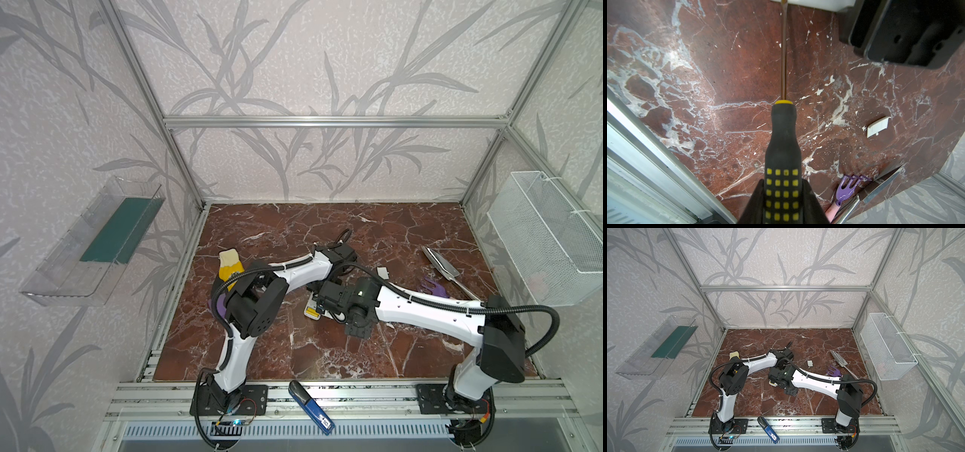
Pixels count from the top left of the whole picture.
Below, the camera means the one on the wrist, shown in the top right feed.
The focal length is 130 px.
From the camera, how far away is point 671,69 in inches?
5.09

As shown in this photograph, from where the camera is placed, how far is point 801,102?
189 millimetres

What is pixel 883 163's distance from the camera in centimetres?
34.5

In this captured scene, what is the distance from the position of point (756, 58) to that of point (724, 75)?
4.2 centimetres

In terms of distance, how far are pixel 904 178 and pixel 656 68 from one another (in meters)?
0.679

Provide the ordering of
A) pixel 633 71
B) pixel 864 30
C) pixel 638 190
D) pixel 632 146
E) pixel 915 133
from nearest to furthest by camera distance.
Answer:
1. pixel 864 30
2. pixel 633 71
3. pixel 632 146
4. pixel 638 190
5. pixel 915 133

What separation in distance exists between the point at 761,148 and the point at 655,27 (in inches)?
6.97

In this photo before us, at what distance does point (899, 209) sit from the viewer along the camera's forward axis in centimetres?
49.1

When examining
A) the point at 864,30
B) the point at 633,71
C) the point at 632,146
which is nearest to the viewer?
the point at 864,30

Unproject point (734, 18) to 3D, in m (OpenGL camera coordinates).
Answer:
(-0.047, 0.088, -0.126)

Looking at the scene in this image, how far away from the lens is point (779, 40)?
0.145 metres

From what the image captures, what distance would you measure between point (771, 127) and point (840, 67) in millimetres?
129

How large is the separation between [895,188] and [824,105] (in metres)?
0.500

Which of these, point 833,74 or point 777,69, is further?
point 833,74

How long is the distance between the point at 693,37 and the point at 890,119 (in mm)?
358

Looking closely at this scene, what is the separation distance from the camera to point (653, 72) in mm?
127

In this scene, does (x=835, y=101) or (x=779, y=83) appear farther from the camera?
(x=835, y=101)

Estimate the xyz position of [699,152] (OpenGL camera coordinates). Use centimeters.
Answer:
(-11.5, -5.3, -17.9)

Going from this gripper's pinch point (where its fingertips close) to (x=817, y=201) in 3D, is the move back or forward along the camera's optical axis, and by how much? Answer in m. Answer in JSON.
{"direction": "back", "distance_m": 0.033}

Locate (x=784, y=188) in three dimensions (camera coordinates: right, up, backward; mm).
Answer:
(2, -36, -64)

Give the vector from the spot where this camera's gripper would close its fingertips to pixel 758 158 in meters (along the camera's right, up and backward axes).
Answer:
(-0.037, -0.022, -0.120)

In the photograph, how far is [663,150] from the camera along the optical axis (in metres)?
0.163

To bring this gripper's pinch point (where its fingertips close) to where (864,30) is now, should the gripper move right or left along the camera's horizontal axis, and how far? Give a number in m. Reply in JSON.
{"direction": "right", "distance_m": 0.054}

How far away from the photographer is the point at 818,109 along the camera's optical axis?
0.666 feet

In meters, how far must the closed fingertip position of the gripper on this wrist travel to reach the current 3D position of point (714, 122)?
0.118

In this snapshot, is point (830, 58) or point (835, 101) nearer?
point (830, 58)

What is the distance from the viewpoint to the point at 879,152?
1.034 ft
